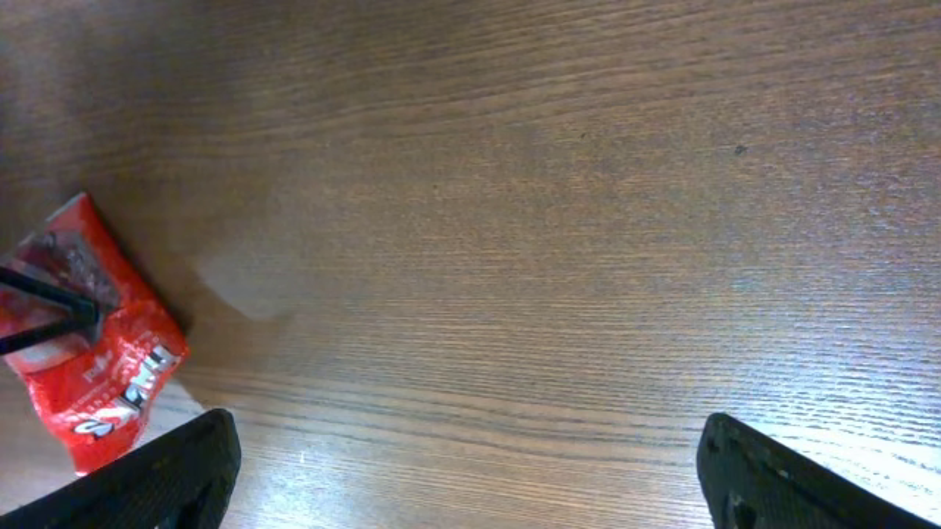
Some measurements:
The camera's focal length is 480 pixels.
Q1. distance gripper fingertips→the packet at pixel (102, 366)? Report lengths in centimeters.
A1. Around 29.2 centimeters, I'd say.

